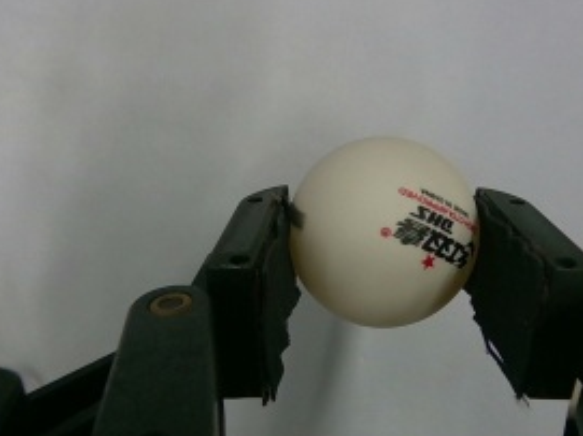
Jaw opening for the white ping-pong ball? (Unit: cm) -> 3.7
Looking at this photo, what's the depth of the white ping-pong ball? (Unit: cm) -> 8.2
